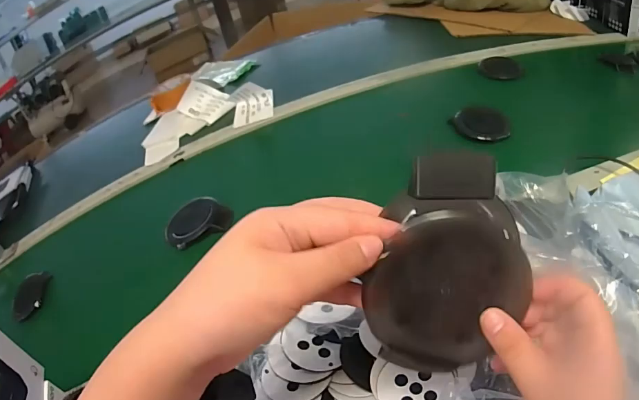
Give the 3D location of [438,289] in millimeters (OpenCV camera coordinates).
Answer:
(60, 45, 206)

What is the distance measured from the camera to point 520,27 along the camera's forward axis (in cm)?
93.5

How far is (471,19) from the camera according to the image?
0.999m

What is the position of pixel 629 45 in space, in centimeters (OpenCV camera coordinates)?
(79.7, -48.0, 88.1)

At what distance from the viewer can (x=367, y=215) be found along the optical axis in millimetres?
212

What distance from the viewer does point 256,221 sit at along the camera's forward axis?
0.628ft

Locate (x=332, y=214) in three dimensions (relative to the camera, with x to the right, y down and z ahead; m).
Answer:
(0.006, 0.007, 0.203)

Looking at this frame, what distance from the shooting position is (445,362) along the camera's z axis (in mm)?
218

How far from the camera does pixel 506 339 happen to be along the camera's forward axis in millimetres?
189

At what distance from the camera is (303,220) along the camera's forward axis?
0.197m

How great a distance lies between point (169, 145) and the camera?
2.680ft

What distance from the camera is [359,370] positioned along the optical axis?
12.62 inches
